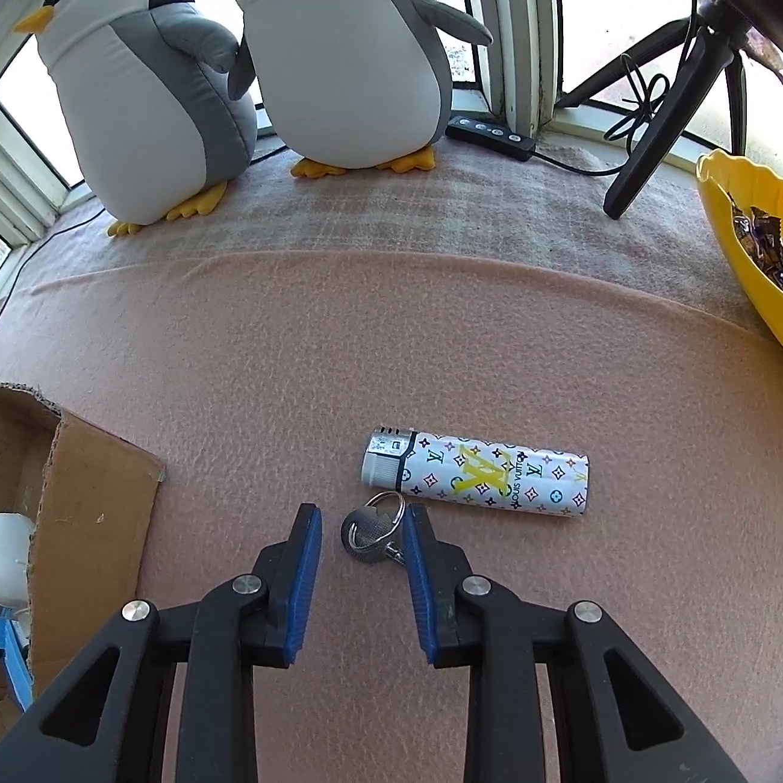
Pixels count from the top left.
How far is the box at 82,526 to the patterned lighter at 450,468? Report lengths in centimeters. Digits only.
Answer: 14.1
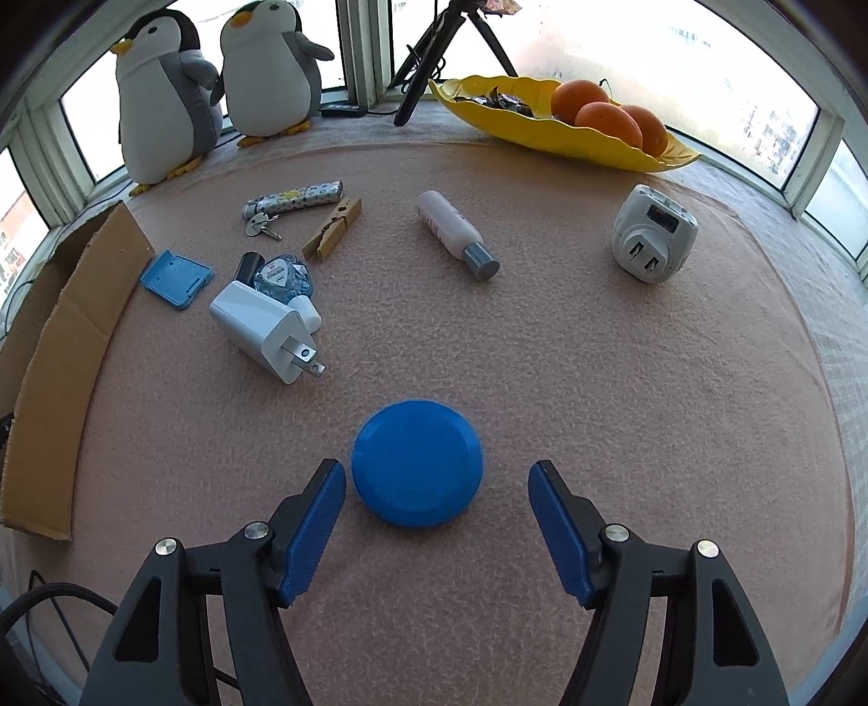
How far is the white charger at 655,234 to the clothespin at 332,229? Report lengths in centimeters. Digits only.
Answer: 19.5
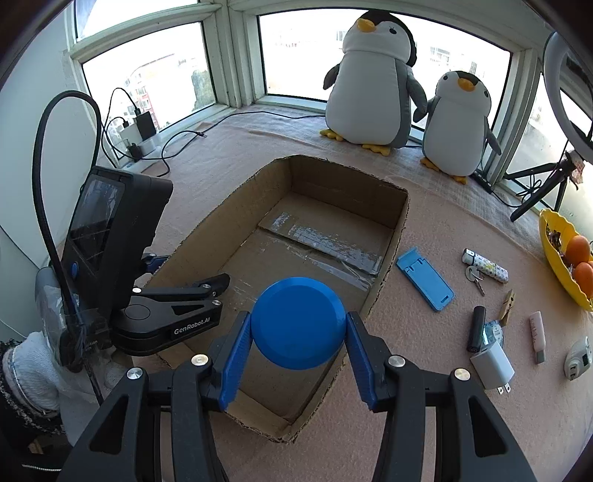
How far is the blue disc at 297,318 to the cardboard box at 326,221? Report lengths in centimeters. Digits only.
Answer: 18.6
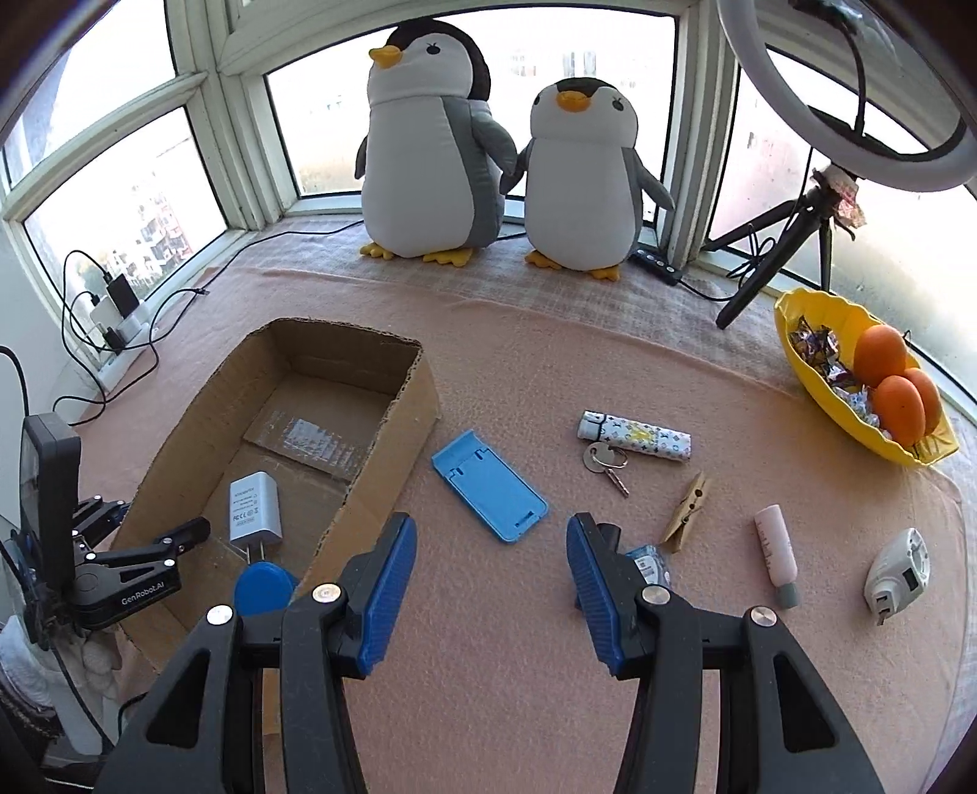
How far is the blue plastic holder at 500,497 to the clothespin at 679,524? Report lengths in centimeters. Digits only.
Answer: 11.4
